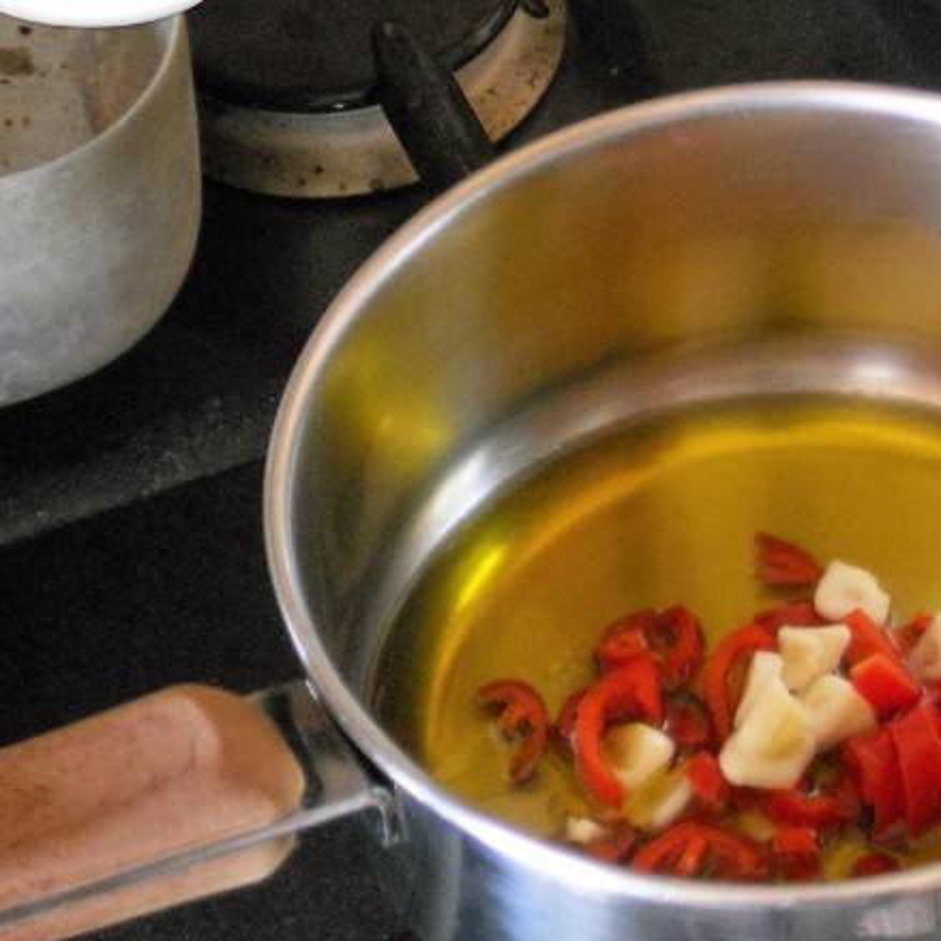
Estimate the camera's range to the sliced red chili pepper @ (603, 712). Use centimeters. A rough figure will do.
roughly 55 centimeters
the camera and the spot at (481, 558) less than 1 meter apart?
yep
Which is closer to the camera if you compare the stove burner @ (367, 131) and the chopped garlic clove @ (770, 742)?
the chopped garlic clove
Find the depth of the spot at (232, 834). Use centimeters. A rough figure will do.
roughly 46 centimeters
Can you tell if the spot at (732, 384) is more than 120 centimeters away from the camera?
nope
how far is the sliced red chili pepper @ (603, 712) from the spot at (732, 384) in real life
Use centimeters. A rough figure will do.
roughly 9 centimeters
